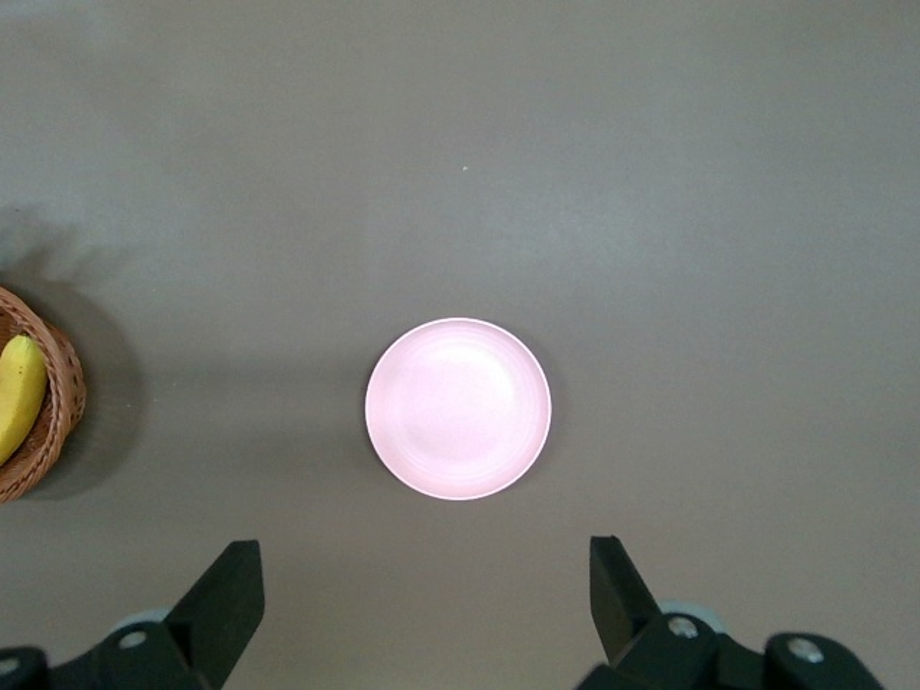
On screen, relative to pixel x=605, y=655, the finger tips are higher.
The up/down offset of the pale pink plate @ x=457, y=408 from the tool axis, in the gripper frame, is 5.9 cm down.
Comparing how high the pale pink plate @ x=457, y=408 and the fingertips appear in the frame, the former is higher.
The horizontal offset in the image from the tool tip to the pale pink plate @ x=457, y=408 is 0.9 cm right.
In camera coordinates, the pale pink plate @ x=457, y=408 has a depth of 60.8 cm.
